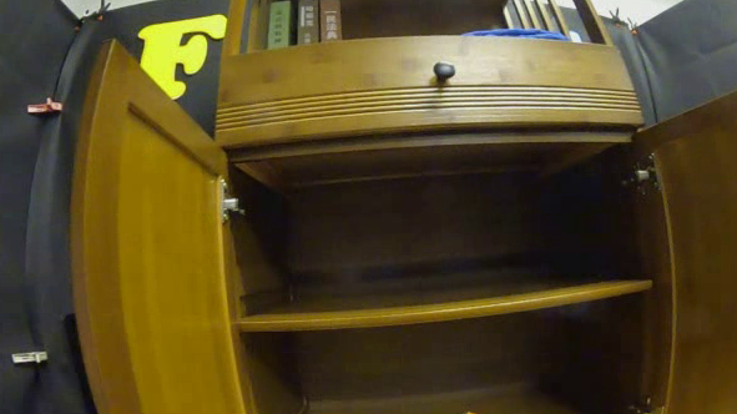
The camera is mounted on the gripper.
Query: What distance separates the small knob at (444, 71) from the camera (m)?
Result: ~0.475 m
Query: What distance separates the cabinet at (432, 186) from the camera (m)?
Result: ~0.869 m
Query: What distance separates the surface at (672, 19) from the camera (m)?
Result: ~1.153 m
Query: What distance separates the surface at (60, 297) from the camera (m)?
Result: ~0.784 m
Query: What distance separates the surface at (393, 356) from the camera (m)?
Result: ~0.811 m
Query: What distance separates the surface at (424, 192) from the camera (m)?
Result: ~0.866 m
Query: does the surface at (597, 44) exceed 0.9 m in distance from the camera
Result: No
Query: Is it the surface at (697, 237) or the surface at (553, 334) that's farther from the camera?
Result: The surface at (553, 334)
